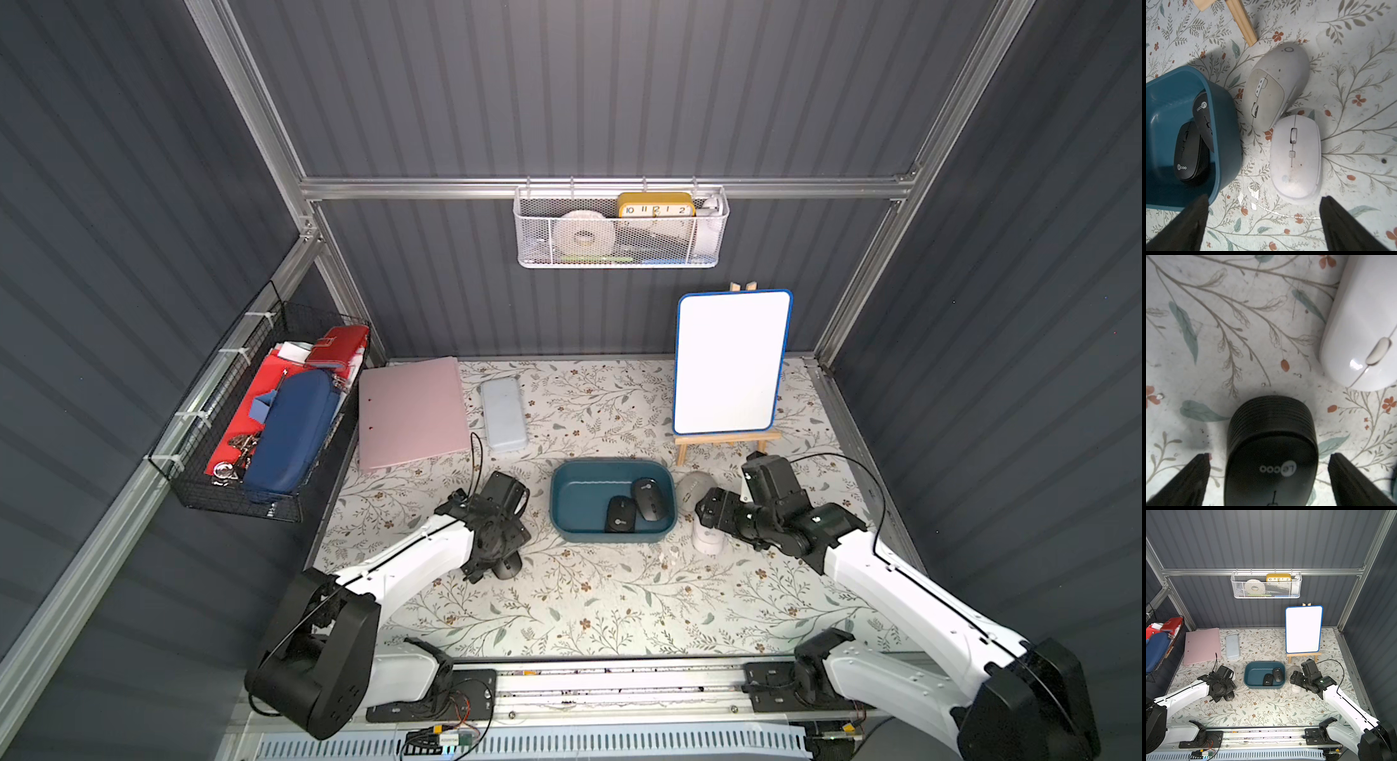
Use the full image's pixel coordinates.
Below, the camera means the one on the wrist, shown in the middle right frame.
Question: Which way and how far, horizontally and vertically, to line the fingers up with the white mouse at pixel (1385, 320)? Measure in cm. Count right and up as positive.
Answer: [6.2, 7.8]

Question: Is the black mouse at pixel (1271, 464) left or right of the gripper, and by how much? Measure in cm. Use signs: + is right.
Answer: 0.2

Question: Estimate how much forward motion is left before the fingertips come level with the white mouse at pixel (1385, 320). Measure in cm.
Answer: 2.0

